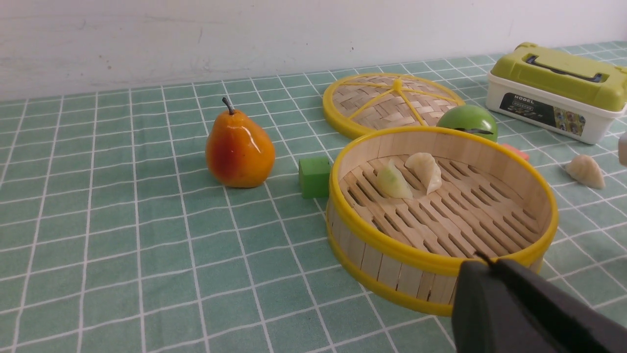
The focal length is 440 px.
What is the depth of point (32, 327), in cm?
35.8
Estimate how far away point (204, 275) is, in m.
0.408
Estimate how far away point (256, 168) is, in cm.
49.2
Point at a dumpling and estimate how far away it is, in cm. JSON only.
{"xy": [582, 168], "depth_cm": 55.2}
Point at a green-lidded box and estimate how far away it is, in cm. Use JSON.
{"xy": [558, 89], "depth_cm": 61.8}
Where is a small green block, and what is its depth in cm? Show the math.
Pixel: (314, 167)
Edge pixels: (314, 157), (315, 197)
Size in the image = sqrt((315 - 314)^2 + (197 - 157)^2) = 40 px
Actual size: about 4.6 cm
Distance = focal length * actual size / size in the image = 440 * 4.6 / 40 = 50.6 cm
